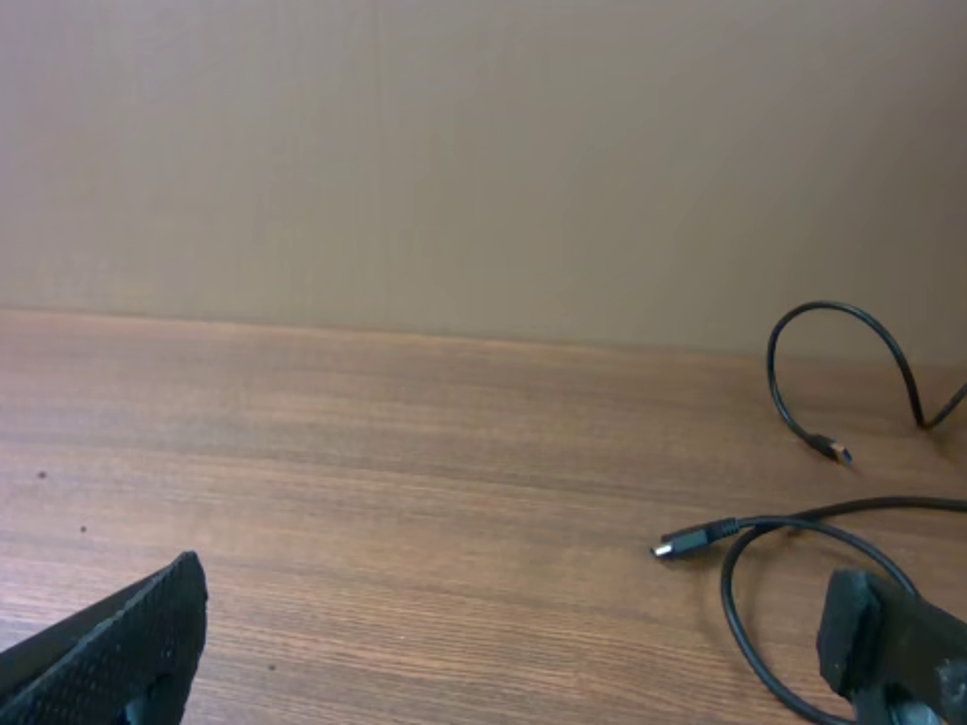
- tcp to the small plug at (687, 540) along the approach axis, how far
Answer in centimeters. Roughly is fine.
= 23
- What is the lateral distance, with direction, from the gripper tips to the small plug at (687, 540) in centimeters? Roughly is fine. Positive means right.
= 9
